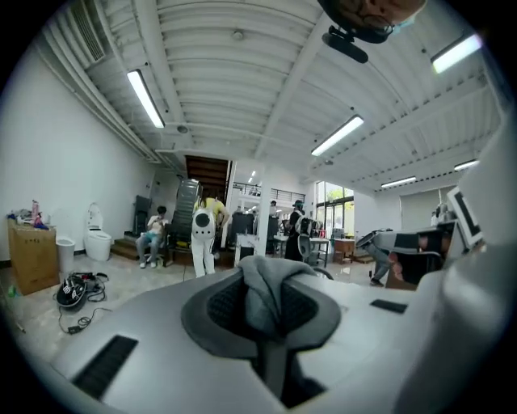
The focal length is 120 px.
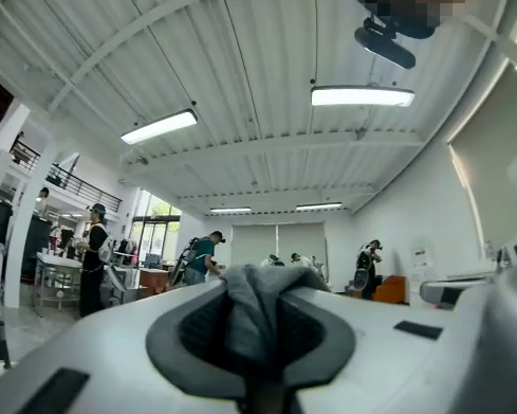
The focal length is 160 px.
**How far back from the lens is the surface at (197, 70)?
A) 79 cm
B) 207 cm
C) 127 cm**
C

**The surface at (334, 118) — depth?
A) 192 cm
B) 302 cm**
A

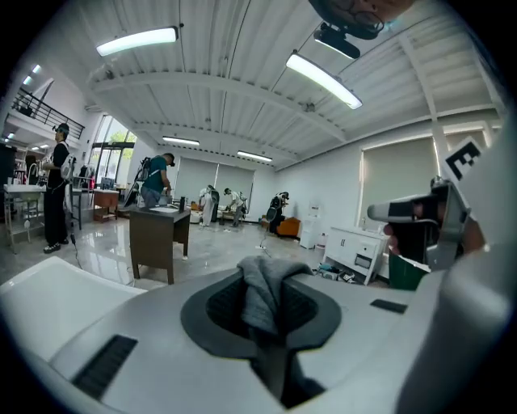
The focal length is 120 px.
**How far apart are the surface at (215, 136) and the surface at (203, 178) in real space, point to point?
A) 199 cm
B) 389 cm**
A

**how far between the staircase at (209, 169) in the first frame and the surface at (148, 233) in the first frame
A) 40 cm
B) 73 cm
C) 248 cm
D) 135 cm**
C

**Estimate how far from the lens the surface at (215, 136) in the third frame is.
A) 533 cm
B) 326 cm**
B

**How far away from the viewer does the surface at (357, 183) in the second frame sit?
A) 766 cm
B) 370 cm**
B

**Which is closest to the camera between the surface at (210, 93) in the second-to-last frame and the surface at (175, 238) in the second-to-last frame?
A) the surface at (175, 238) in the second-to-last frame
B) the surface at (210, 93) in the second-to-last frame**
B

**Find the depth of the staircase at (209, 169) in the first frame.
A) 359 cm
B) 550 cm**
A

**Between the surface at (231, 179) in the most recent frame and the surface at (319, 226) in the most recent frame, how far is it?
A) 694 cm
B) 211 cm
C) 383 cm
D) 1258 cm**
C

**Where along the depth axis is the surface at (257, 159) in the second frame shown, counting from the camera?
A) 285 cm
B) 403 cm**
A

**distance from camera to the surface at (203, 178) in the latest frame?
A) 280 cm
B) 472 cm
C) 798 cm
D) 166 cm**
B

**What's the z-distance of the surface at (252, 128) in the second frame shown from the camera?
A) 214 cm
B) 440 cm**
A

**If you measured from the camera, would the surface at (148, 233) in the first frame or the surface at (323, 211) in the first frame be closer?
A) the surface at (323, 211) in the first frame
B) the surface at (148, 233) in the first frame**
B

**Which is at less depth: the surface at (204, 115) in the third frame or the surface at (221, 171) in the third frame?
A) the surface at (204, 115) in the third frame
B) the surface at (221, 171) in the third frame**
A

